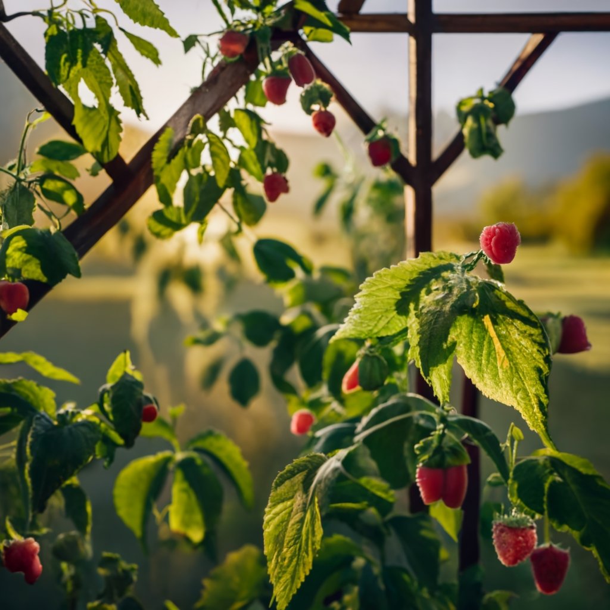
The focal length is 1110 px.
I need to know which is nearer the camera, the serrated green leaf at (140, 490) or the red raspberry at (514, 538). The red raspberry
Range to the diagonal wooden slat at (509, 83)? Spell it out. Sixty-four centimetres
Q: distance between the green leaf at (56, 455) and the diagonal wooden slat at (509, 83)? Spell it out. Thirty-three centimetres
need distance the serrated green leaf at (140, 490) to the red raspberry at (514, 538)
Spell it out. Twenty-two centimetres
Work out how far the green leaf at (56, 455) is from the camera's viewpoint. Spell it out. Fifty-three centimetres
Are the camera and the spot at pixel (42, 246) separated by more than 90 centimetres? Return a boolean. False
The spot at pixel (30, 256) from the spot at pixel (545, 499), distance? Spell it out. Twenty-seven centimetres
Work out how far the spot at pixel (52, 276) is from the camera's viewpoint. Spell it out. Fifty-two centimetres
